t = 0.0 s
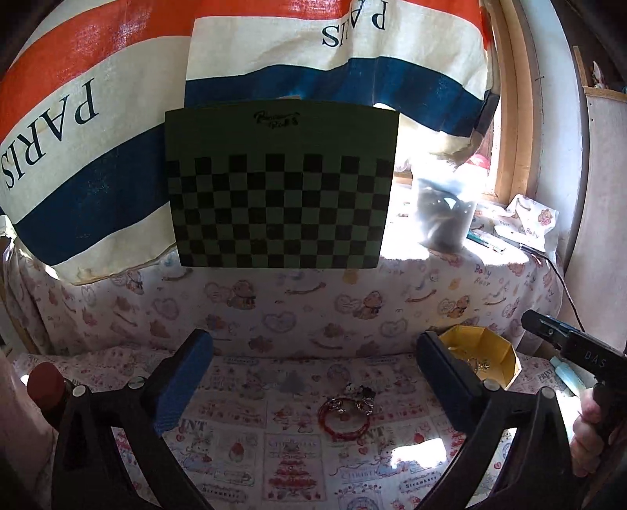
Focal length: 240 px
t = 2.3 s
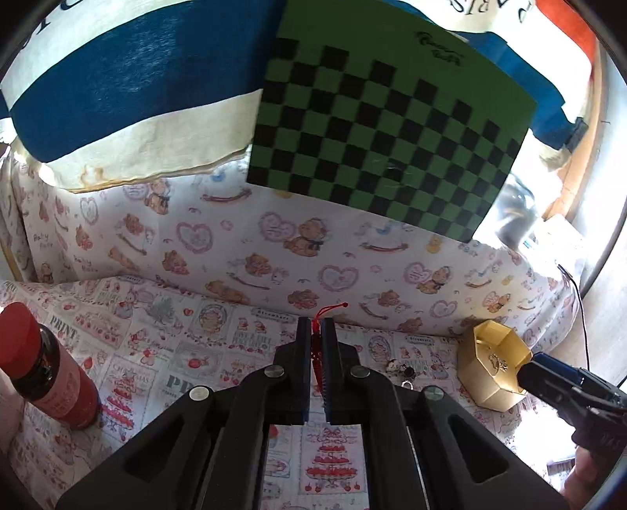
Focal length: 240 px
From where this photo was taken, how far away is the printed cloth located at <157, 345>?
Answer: around 16.9 centimetres
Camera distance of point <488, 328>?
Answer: around 26.2 centimetres
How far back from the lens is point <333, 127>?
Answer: around 11.6 centimetres
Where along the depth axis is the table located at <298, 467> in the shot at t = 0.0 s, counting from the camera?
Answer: around 15.4 centimetres
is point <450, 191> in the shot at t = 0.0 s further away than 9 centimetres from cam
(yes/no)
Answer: yes
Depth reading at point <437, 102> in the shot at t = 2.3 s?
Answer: around 9.9 centimetres
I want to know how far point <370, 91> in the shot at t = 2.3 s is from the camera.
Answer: around 10.0 centimetres
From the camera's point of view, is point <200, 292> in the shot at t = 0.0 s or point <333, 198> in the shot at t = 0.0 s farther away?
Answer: point <200, 292> in the shot at t = 0.0 s
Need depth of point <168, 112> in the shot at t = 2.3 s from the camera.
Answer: around 9.4 centimetres
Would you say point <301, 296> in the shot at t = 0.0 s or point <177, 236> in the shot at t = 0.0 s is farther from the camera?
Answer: point <301, 296> in the shot at t = 0.0 s
